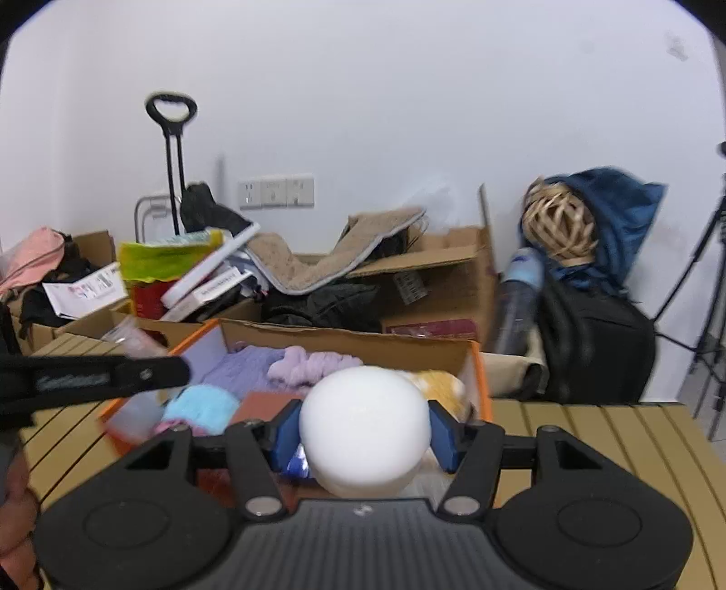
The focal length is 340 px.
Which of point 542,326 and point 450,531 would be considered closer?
point 450,531

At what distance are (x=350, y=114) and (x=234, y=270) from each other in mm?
613

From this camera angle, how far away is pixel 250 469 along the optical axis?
0.069m

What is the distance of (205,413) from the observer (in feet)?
0.999

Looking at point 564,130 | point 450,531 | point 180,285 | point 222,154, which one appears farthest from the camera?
point 222,154

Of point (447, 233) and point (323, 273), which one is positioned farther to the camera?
point (447, 233)

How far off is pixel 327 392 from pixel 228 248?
482 mm

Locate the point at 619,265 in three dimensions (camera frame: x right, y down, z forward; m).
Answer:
(0.568, -0.141, 0.587)

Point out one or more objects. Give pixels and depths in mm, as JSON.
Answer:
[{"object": "white foam ball", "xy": [364, 430], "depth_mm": 108}, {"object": "orange box", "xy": [482, 381], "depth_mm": 291}]

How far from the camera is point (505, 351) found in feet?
1.531

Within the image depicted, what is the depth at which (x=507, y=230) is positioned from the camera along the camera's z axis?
0.831 meters

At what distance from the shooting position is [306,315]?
465 mm

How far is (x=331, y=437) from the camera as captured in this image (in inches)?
4.24

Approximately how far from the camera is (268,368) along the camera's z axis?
1.237ft

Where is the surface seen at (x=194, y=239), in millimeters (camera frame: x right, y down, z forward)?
(-291, -152, 511)

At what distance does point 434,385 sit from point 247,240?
1.387 ft

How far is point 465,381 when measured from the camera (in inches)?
13.52

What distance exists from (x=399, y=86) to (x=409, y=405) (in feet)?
3.003
